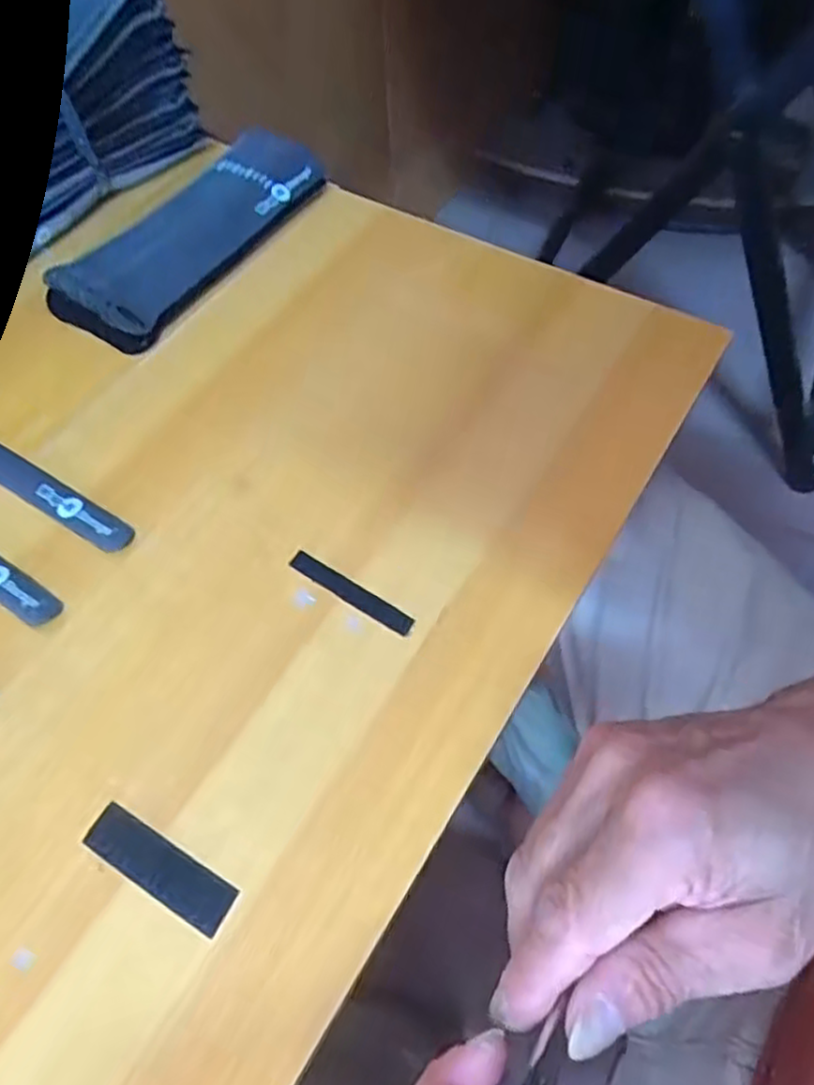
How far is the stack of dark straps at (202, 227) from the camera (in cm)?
47.9
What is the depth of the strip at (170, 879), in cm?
29.2
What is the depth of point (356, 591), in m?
0.352
